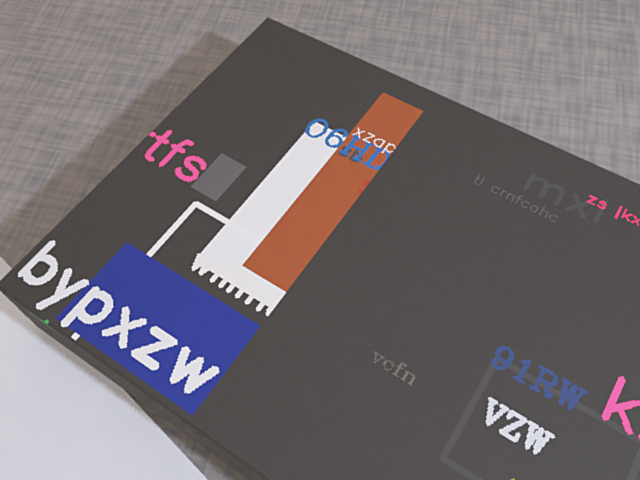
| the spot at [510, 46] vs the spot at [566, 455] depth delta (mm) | 127 |
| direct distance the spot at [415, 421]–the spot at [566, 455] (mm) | 41 |
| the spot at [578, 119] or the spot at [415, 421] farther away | spot at [578, 119] |
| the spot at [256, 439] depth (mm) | 174 |
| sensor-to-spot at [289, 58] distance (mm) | 248 |
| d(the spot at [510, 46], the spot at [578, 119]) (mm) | 50 |
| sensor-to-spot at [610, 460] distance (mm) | 169 |
